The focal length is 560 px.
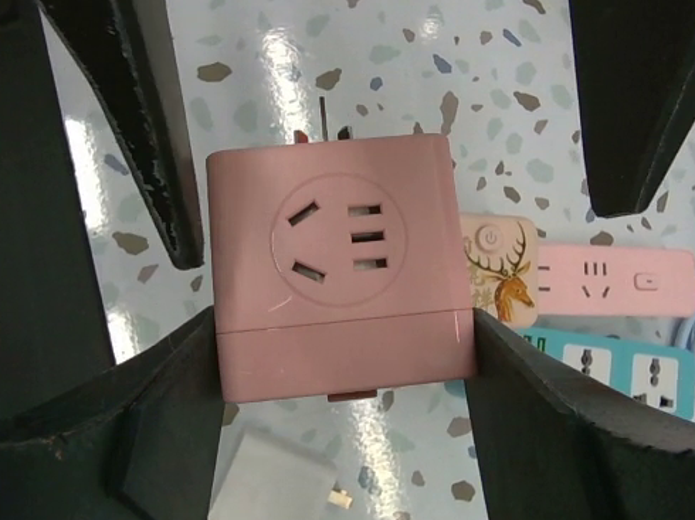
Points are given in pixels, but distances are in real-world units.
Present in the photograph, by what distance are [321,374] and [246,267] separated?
29 millimetres

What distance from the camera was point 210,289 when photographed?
326mm

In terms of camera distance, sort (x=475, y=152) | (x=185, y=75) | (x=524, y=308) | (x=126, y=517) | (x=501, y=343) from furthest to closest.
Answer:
1. (x=475, y=152)
2. (x=185, y=75)
3. (x=524, y=308)
4. (x=501, y=343)
5. (x=126, y=517)

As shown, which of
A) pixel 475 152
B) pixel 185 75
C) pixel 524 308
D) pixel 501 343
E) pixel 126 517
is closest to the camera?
pixel 126 517

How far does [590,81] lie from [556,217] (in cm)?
27.1

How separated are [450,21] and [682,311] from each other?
24.3 centimetres

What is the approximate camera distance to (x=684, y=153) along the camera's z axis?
40.6 centimetres

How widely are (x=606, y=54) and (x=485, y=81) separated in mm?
275

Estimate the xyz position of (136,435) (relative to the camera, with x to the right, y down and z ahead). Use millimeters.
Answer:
(-31, 26, 83)

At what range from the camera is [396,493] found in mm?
338

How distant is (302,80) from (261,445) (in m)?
0.219

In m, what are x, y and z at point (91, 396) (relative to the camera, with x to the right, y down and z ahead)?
(-0.040, 0.021, 0.087)

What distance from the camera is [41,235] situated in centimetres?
30.6

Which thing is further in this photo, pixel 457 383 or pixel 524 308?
pixel 457 383

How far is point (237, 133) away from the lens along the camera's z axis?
338 mm

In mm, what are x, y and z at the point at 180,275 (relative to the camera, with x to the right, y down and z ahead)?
(-96, 9, 323)

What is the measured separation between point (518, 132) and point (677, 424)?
0.332m

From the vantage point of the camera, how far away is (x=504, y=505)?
0.355ft

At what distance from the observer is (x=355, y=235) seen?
0.129m

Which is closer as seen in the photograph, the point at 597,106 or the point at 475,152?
the point at 597,106

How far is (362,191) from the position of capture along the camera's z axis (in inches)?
5.11

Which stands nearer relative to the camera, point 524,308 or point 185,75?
point 524,308

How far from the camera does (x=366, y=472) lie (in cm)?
33.5
